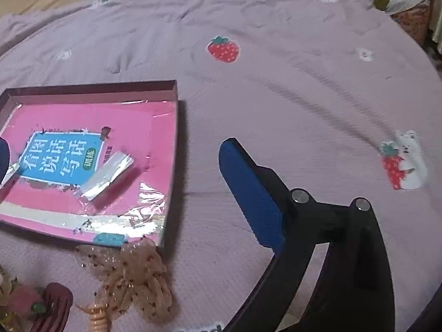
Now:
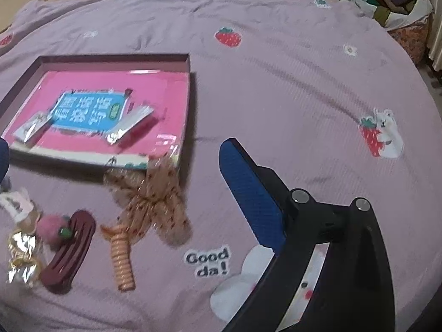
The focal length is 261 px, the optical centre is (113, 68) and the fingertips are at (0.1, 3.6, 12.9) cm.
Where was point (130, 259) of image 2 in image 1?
out of view
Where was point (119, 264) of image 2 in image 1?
out of view
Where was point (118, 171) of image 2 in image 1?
[89, 248]
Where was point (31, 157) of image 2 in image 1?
out of view
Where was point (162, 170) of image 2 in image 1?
[140, 257]
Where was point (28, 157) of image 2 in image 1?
out of view
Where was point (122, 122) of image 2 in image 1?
[98, 173]
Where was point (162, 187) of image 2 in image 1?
[140, 273]
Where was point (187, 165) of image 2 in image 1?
[175, 231]
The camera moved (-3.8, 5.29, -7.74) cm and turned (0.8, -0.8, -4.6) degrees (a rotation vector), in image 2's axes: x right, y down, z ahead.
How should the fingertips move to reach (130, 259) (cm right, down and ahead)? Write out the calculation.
Same point in image 1: out of view, so can't triangulate
Estimated depth ≈ 22.0 cm
Right of the camera ≈ 1.8 cm
Down from the camera ≈ 20.1 cm
From the fingertips = (right, down, depth) − fingertips = (1.8, 20.1, 22.0) − (0.1, 3.6, 12.9) = (1.7, 16.5, 9.1) cm
Would closing now pinch that exact spot? no
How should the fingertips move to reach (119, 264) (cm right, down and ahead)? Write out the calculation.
Same point in image 1: out of view, so can't triangulate
Estimated depth ≈ 21.0 cm
Right of the camera ≈ 0.6 cm
Down from the camera ≈ 19.9 cm
From the fingertips = (right, down, depth) − fingertips = (0.6, 19.9, 21.0) − (0.1, 3.6, 12.9) = (0.5, 16.3, 8.1) cm
Would closing now pinch that exact spot? no
